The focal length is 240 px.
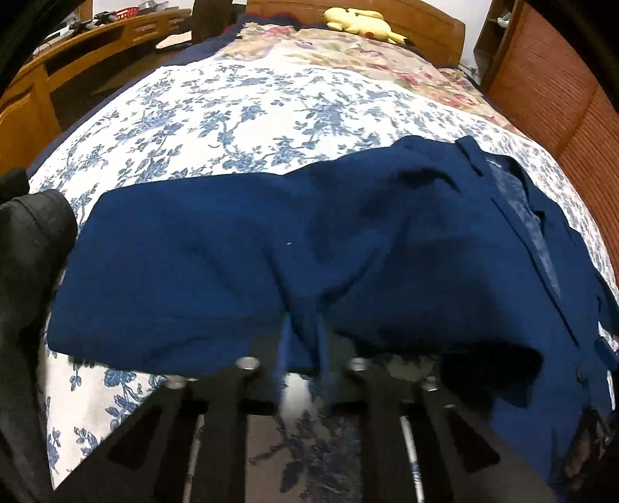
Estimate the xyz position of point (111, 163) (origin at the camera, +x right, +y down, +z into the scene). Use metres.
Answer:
(-0.182, -0.092, 0.158)

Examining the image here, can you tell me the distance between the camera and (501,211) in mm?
195

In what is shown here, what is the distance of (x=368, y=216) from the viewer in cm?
14.1

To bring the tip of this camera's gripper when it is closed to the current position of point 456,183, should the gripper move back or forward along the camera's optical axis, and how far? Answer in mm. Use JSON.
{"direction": "forward", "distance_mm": 45}

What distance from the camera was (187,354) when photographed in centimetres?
9.7

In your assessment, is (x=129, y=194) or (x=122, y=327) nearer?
(x=122, y=327)

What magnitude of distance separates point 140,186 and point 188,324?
0.353ft

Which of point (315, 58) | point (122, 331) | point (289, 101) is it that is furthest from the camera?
point (315, 58)

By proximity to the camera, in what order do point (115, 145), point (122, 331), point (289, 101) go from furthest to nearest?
1. point (289, 101)
2. point (115, 145)
3. point (122, 331)

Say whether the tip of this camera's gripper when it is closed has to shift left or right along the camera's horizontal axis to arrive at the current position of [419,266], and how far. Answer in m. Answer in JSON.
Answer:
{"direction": "right", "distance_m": 0.060}

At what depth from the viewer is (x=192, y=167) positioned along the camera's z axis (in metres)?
0.160

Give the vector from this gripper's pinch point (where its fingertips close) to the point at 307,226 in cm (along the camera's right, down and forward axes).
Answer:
(0.2, -5.5, 0.7)

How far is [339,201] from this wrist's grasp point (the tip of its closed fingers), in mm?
76

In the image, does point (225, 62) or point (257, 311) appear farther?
point (225, 62)

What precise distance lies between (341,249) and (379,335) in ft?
0.168

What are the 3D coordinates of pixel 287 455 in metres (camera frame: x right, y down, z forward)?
(-0.007, 0.086, 0.079)

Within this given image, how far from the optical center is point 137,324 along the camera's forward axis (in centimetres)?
9.6

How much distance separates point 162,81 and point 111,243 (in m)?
0.374

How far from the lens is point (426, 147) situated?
8.13 inches

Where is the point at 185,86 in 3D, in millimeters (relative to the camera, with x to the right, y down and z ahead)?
(-187, -275, 266)

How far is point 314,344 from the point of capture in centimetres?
10.6

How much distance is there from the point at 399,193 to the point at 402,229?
0.093ft

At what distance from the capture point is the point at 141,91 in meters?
0.251

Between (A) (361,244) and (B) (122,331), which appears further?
(A) (361,244)

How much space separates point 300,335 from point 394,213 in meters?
0.093

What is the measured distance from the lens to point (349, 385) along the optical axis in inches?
2.75

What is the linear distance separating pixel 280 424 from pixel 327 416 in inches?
0.84
